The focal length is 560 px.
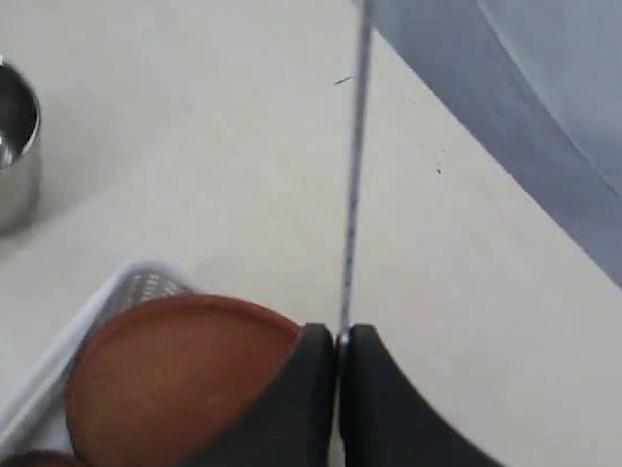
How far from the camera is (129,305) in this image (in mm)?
283

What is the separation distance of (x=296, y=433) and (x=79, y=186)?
12.20 inches

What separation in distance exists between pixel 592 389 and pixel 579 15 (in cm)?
41.9

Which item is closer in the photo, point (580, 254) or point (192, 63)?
point (192, 63)

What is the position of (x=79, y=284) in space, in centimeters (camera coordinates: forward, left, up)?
(32.8, 13.3, -2.9)

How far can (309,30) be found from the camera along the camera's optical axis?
0.469m

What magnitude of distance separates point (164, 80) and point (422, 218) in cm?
22.2

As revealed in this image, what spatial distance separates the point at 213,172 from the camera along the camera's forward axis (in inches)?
15.22

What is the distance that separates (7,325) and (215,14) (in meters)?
0.267

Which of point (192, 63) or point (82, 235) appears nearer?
point (82, 235)

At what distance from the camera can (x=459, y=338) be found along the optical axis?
0.426m

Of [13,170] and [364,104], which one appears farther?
[364,104]

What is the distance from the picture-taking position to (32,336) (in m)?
0.310

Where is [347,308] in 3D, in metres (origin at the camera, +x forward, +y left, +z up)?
(0.387, -0.025, -0.052)

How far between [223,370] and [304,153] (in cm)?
20.3

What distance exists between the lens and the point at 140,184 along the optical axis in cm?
36.2

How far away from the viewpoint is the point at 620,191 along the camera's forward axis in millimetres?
716

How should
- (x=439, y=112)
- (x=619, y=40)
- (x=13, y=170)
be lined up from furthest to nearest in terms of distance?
(x=619, y=40) → (x=439, y=112) → (x=13, y=170)

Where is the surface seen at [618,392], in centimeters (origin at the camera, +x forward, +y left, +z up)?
(47.3, -25.7, -13.3)

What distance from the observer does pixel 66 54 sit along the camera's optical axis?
0.370 metres

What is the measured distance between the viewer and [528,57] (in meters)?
0.696

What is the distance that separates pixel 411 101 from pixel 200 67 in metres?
0.188

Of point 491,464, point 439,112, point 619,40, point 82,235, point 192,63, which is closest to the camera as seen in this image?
point 491,464
